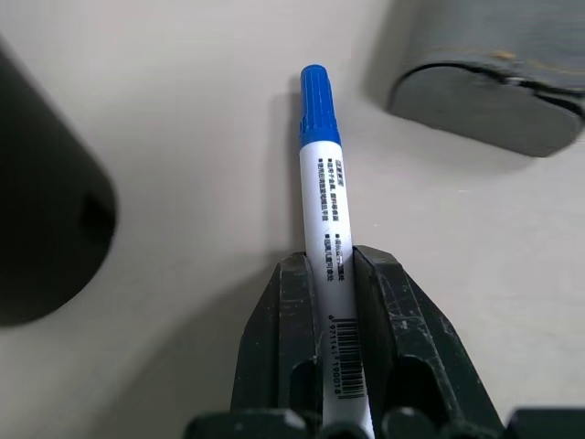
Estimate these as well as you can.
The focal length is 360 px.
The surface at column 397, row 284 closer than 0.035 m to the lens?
nope
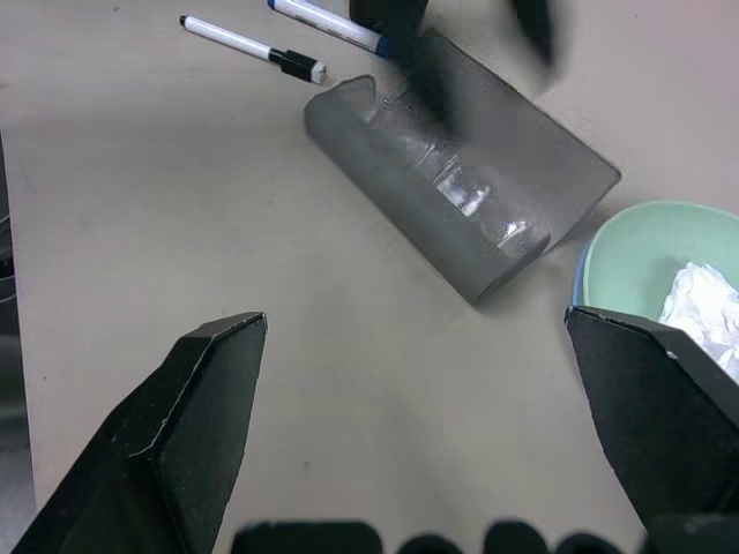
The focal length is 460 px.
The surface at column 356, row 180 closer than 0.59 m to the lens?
yep
